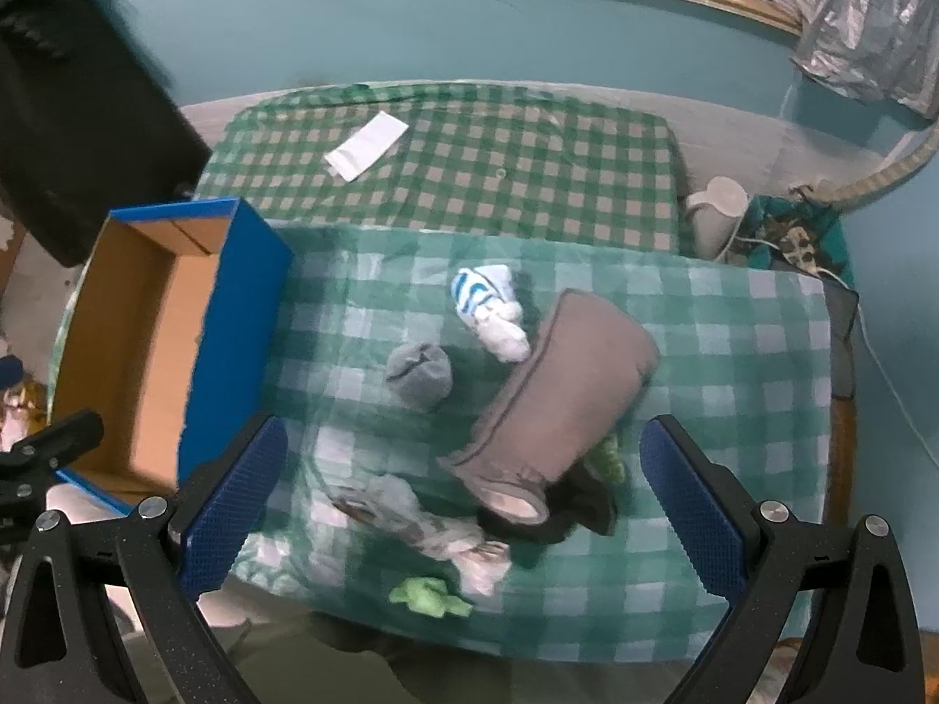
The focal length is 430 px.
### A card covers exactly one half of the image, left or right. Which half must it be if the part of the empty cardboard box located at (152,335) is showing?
Right

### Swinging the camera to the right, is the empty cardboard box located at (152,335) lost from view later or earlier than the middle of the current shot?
Earlier

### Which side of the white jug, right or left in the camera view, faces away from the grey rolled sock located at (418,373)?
Right

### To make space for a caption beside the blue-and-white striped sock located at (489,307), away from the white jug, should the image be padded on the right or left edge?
Left

